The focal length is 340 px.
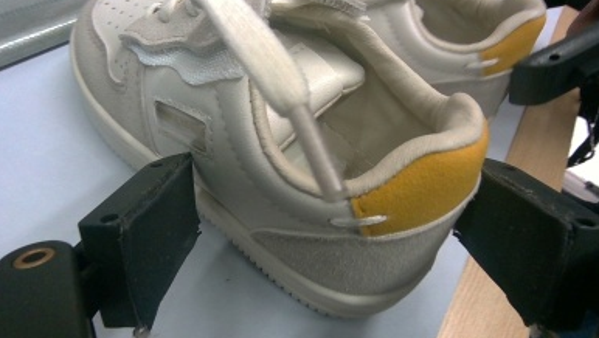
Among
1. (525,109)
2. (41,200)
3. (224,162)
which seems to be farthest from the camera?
(525,109)

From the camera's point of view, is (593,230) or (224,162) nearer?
(593,230)

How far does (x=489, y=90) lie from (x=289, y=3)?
0.087 metres

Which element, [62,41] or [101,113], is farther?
[62,41]

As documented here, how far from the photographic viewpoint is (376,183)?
74mm

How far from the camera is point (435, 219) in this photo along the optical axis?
78 mm

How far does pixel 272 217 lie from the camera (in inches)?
3.79

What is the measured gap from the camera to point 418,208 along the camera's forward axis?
0.080 metres

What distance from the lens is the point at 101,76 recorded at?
0.116m

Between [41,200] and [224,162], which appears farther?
[41,200]

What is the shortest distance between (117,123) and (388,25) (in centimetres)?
9.9

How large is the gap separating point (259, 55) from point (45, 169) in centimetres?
9.9

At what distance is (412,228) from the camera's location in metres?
0.086

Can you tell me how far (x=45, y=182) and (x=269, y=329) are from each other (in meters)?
0.091

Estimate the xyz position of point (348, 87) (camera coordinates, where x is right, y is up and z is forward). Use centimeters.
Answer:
(1.6, 2.7, 11.1)

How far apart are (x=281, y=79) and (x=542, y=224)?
6.0cm

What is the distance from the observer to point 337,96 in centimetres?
11.0

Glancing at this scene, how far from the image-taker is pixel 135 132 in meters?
0.104

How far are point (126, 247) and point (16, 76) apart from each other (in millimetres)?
127

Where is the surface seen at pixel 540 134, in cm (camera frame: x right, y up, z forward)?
(13.8, 2.0, 19.3)

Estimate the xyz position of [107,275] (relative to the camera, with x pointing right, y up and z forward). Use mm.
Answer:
(-36, -20, 62)

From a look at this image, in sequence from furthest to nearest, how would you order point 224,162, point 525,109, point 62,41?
1. point 525,109
2. point 62,41
3. point 224,162

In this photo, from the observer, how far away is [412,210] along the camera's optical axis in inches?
3.27
